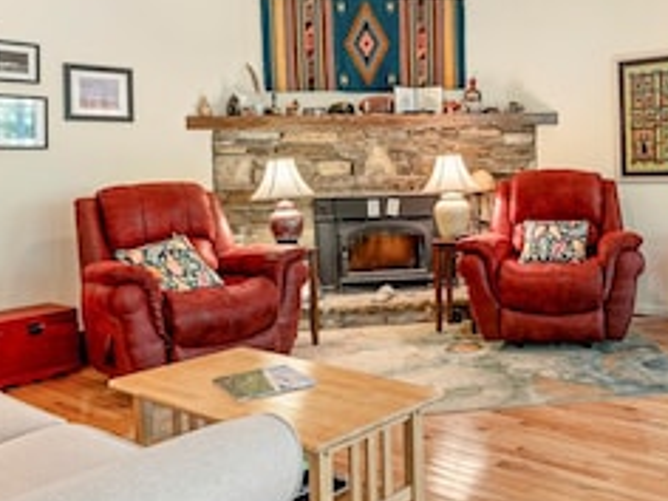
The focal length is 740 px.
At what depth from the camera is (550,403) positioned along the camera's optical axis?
3214 mm

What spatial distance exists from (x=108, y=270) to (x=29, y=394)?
2.50ft

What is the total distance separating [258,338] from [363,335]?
850mm

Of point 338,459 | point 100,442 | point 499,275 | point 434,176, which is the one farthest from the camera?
point 434,176

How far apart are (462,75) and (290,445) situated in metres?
4.21

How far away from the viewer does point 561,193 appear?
4.32 m

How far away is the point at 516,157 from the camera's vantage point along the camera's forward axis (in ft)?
16.7

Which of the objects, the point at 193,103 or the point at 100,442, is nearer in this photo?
the point at 100,442

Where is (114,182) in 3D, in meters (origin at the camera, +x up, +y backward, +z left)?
(0.46, -4.99, 1.30)

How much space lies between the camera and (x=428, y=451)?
112 inches

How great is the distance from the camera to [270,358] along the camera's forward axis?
2.79m

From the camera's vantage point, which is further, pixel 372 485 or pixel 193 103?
pixel 193 103

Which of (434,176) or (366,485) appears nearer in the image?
(366,485)

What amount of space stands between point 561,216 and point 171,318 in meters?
2.23

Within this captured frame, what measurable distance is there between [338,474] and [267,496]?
42.5 inches

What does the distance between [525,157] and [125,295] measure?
2793mm

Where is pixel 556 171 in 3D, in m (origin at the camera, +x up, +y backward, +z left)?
(0.49, -4.41, -1.39)

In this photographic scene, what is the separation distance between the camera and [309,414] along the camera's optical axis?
220cm

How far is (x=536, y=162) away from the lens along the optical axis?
5.06 meters

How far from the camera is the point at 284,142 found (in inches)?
215

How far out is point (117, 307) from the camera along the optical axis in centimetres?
369

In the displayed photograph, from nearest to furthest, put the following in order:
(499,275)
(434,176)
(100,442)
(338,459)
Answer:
(100,442), (338,459), (499,275), (434,176)

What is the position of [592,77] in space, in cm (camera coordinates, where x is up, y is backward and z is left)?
(116, -467, -175)
